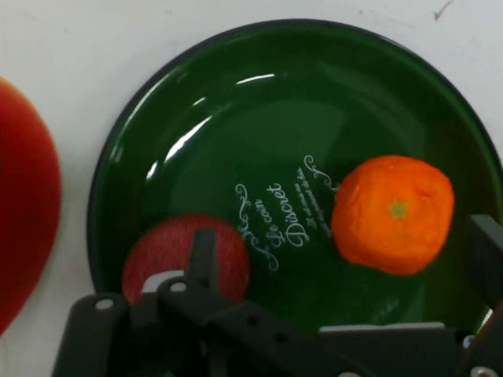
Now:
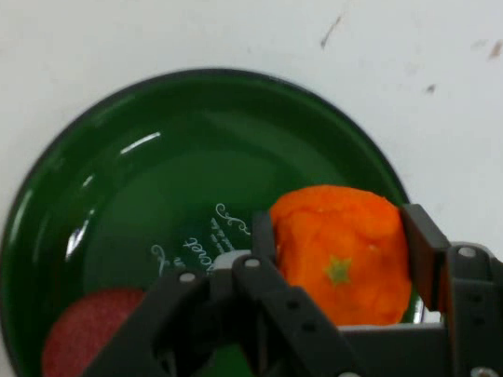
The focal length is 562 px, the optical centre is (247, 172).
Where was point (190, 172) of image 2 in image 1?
[284, 121]
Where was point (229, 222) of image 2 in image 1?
[315, 175]
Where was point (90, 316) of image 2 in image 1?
[180, 234]
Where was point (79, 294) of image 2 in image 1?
[162, 217]
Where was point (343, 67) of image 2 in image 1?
[453, 43]
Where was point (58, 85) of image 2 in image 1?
[170, 17]
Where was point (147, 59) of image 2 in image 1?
[259, 5]
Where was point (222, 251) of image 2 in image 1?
[303, 201]
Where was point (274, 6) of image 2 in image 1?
out of view
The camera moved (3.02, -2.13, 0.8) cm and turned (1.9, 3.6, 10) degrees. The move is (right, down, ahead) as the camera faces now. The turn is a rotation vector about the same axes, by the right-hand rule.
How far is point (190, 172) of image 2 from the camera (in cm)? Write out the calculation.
Same point in image 1: (284, 121)
Lens distortion: small
With the camera's turn undone = (284, 121) rotated by (-1.9, -3.6, -10) degrees = (241, 137)
Shift in x = 241 - 190 = 51 px
Pixels from centre = 241 - 247 = -6 px
Depth = (focal length * move right - pixels from centre * move ahead) / shift = (562 * 3.02 - (-6) * 0.8) / 51 = (1697.24 - (-4.8)) / 51 = 1702.04 / 51 = 33.4 cm
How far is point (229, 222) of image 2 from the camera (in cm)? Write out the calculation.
Same point in image 1: (315, 175)
Lens distortion: small
With the camera's turn undone = (315, 175) rotated by (-1.9, -3.6, -10) degrees = (281, 185)
Shift in x = 281 - 229 = 52 px
Pixels from centre = 281 - 247 = 34 px
Depth = (focal length * move right - pixels from centre * move ahead) / shift = (562 * 3.02 - 34 * 0.8) / 52 = (1697.24 - 27.2) / 52 = 1670.04 / 52 = 32.1 cm
